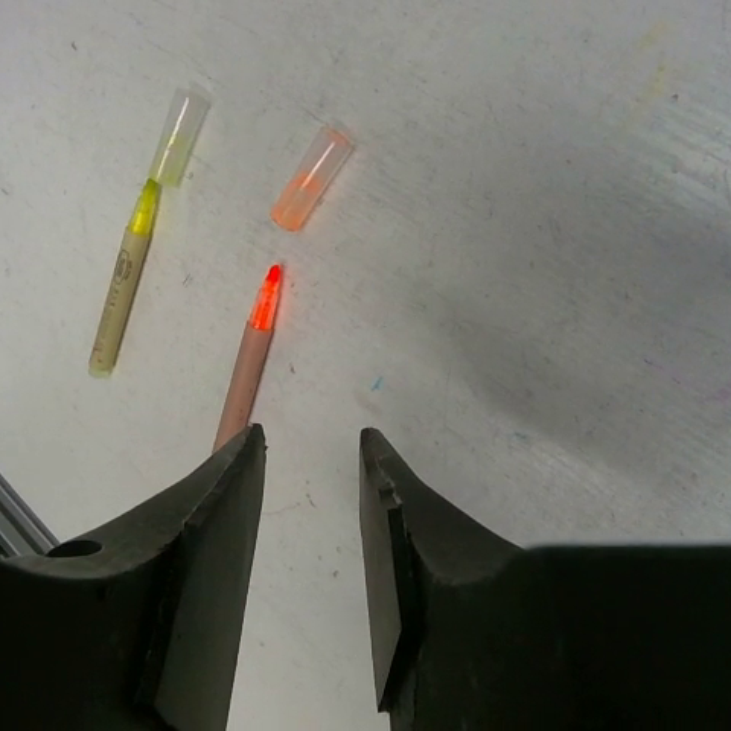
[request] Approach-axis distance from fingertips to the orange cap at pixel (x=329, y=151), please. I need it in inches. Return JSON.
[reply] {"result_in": 4.5}
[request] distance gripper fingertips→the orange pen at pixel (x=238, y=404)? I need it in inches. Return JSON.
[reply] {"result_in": 4.4}
